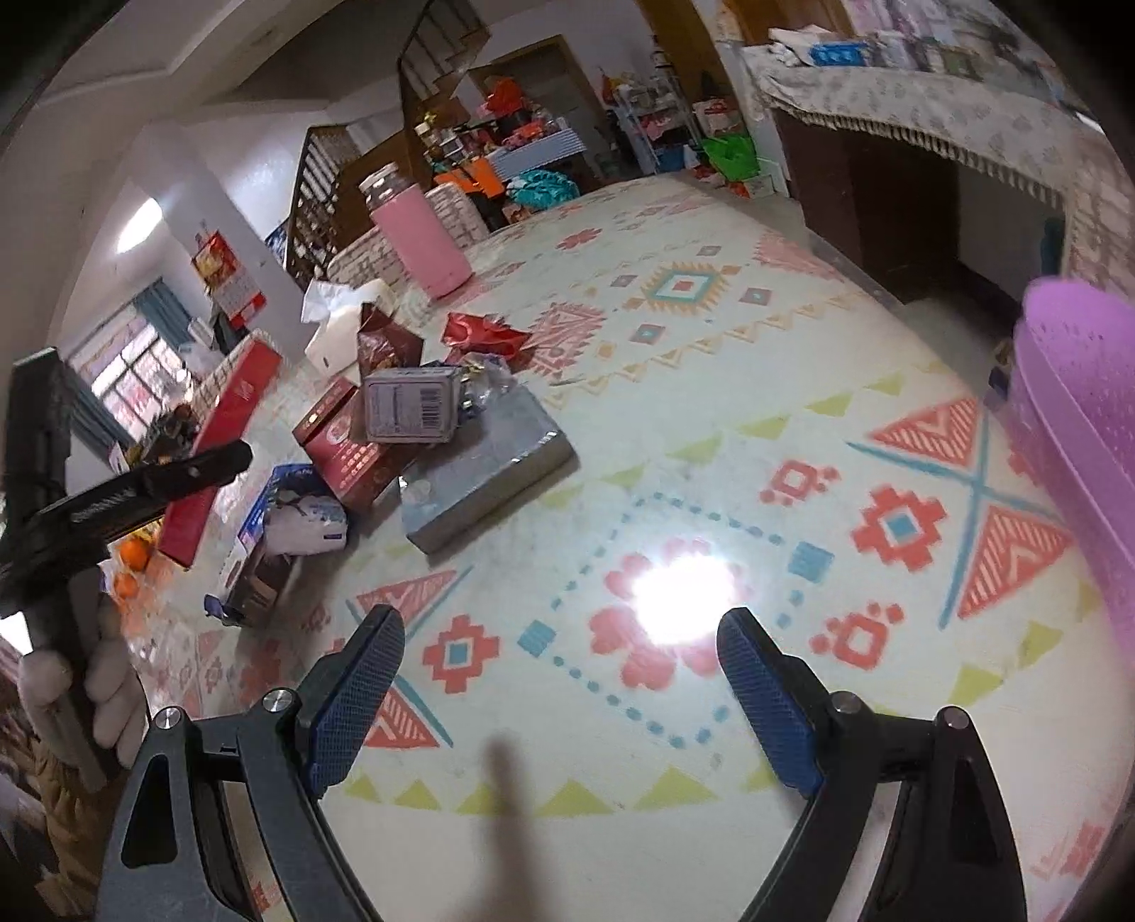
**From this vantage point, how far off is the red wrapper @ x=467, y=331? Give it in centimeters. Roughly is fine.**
31 centimeters

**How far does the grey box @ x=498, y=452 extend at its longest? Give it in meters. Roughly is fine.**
0.09 meters

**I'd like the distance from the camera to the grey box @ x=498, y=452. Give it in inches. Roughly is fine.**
8 inches

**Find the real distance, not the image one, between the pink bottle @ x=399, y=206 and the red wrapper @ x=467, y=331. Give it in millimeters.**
248 millimeters

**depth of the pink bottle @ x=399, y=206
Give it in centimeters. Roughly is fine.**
40 centimeters

